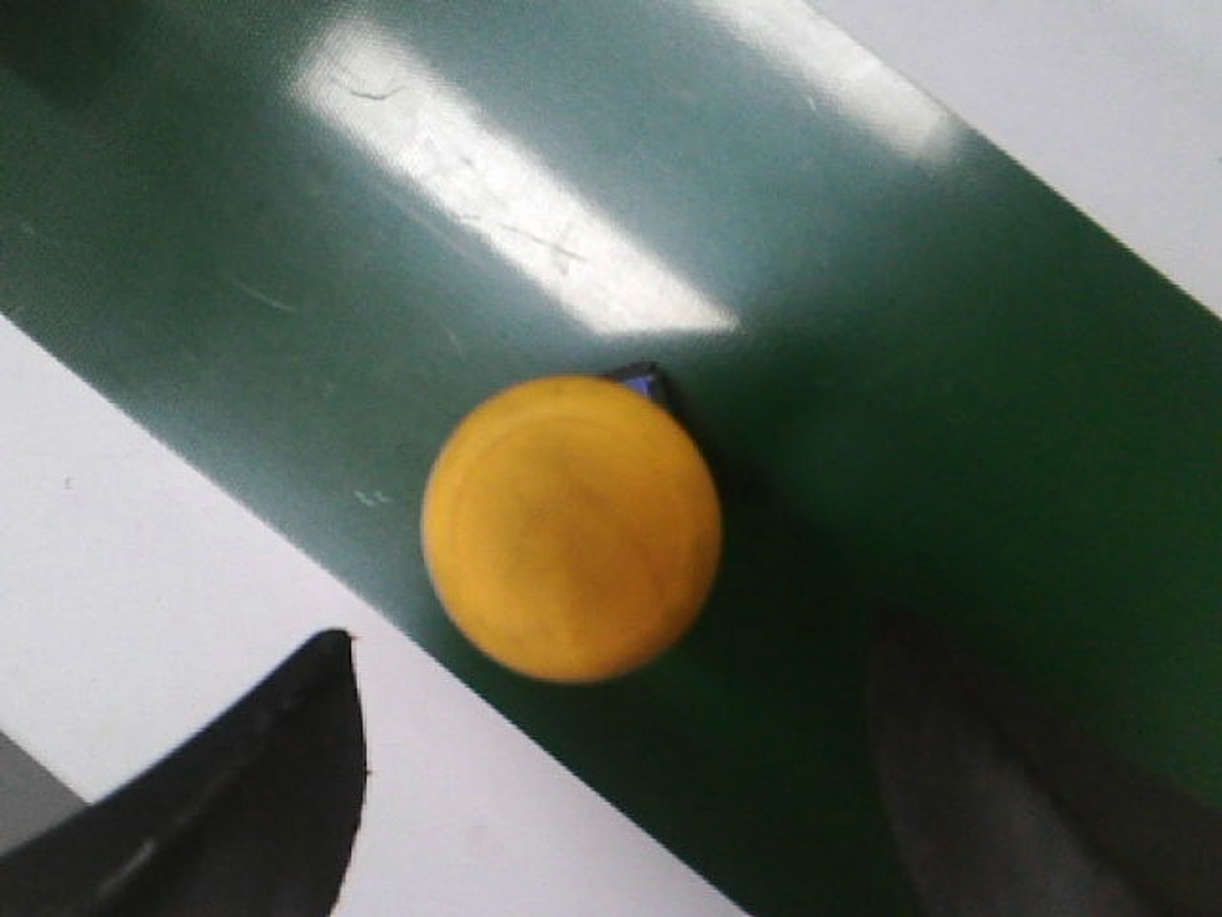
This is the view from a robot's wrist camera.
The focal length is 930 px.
**Measure the width of the yellow button from the image.
A. 2 cm B. 4 cm C. 1 cm**
B. 4 cm

